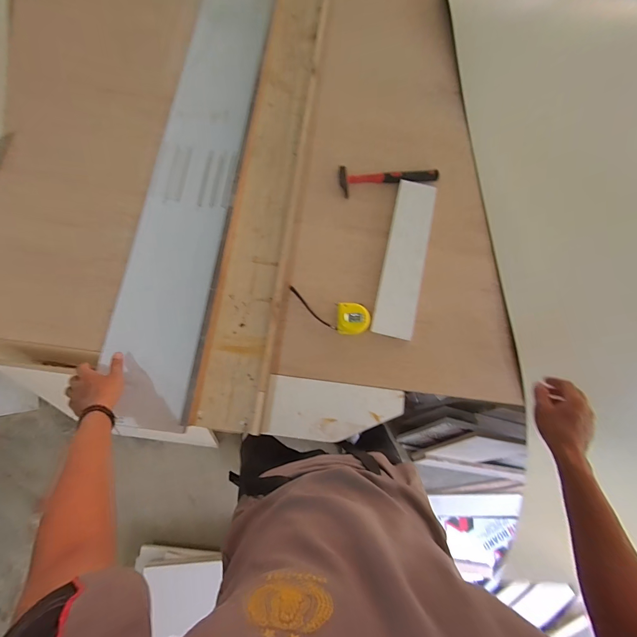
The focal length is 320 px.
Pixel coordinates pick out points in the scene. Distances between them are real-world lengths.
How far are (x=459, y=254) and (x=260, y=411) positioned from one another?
595mm

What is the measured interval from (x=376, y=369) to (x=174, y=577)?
1495 mm

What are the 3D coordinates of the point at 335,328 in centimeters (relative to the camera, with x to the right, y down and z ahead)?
(3.7, 2.1, 68.3)

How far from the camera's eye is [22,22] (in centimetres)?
87.8

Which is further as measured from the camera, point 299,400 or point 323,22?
point 323,22

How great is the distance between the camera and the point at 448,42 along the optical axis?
0.942m

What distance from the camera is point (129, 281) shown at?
0.699 m

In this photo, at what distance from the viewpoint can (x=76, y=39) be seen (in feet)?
2.854

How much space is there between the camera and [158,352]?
2.241ft

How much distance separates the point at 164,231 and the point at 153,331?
0.765 ft

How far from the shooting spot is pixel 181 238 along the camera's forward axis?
735 mm

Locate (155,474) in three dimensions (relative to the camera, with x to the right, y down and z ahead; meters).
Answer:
(-0.732, 0.698, 1.415)

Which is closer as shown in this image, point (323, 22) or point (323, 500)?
point (323, 500)

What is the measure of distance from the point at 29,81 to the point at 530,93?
1.280m

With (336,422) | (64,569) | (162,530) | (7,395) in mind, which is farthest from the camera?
(7,395)

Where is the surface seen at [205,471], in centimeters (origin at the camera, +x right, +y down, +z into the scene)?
(-51.7, 69.5, 144.1)

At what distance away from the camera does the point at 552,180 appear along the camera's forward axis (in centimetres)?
72.4

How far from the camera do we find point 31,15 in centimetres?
88.1

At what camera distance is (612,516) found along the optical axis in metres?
0.404

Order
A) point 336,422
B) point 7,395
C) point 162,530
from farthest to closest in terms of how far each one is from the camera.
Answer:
point 7,395 → point 162,530 → point 336,422

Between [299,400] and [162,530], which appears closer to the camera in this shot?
[299,400]

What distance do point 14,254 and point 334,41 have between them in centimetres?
105.2

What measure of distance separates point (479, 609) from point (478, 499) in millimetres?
1393
